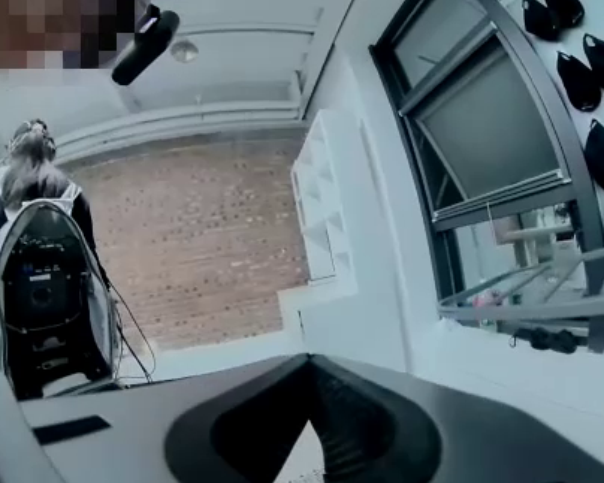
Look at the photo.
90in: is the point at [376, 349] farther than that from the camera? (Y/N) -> N
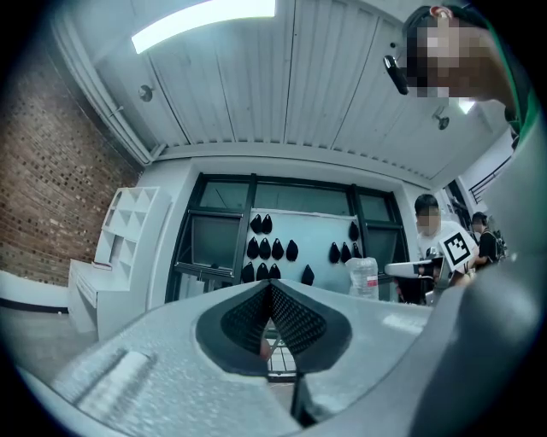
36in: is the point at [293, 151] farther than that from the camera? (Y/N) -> Y
